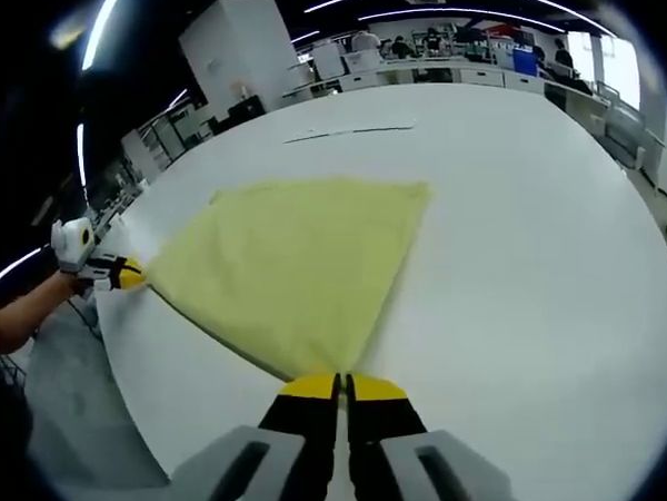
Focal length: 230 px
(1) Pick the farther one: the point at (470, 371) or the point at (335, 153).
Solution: the point at (335, 153)
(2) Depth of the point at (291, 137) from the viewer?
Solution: around 52.0 centimetres
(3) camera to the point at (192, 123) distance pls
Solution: around 425.9 centimetres
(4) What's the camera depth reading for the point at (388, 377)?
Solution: around 12.0 centimetres
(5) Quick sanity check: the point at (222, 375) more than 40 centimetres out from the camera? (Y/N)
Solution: N
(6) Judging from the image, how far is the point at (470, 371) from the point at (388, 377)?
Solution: around 4.9 centimetres
